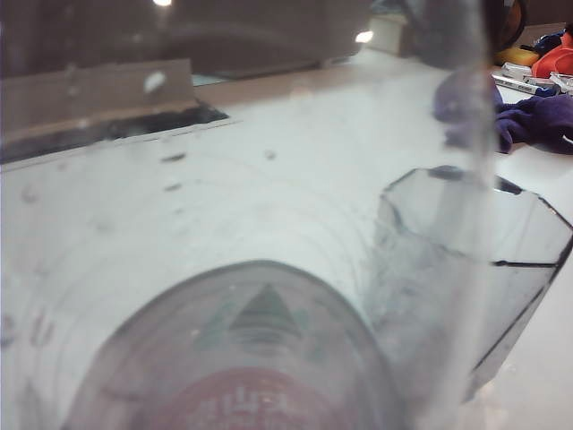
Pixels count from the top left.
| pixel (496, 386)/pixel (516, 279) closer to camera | Pixel (516, 279). |
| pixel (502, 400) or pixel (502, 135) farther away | Pixel (502, 135). |
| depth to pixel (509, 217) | 0.203 metres. |
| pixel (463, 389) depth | 0.206 metres. |
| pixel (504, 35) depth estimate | 0.882 metres. |
